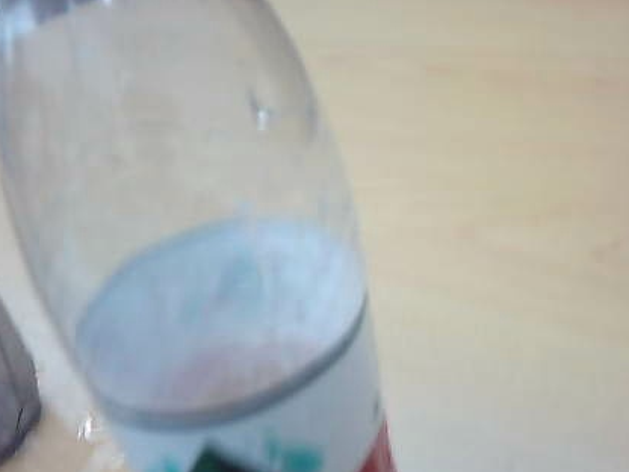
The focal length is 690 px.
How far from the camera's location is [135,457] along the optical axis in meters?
0.140

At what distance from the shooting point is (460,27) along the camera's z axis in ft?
2.133

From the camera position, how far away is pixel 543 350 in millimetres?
296

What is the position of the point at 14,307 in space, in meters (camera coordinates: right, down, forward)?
(-0.164, 0.040, 0.391)

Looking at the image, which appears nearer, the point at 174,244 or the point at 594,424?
the point at 174,244

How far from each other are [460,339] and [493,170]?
0.508 feet

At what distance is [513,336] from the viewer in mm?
306

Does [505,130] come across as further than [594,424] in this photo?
Yes

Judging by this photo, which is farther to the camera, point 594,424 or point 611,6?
point 611,6

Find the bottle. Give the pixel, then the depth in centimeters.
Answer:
[227,351], 12.6 centimeters

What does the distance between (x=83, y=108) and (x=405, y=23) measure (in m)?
0.613

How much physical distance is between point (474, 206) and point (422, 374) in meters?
0.138

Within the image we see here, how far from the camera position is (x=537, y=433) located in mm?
260

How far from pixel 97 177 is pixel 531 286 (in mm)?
260

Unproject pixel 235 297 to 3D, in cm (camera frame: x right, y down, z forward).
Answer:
(-1.4, 1.1, 12.5)

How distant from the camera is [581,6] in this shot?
64.7 cm

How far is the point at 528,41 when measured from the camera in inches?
23.43

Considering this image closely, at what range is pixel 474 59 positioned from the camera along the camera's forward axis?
1.908 ft
